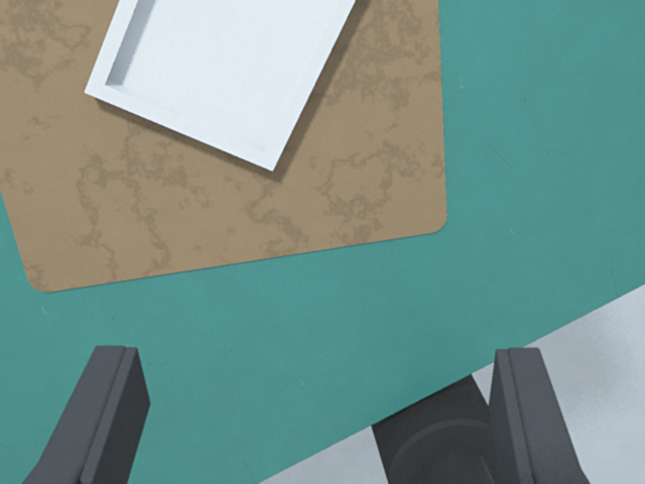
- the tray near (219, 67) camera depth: 43.2 cm
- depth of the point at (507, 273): 51.8 cm
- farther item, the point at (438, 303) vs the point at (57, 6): the point at (438, 303)
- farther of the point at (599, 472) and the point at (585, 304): the point at (599, 472)
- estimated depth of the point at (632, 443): 158.4 cm
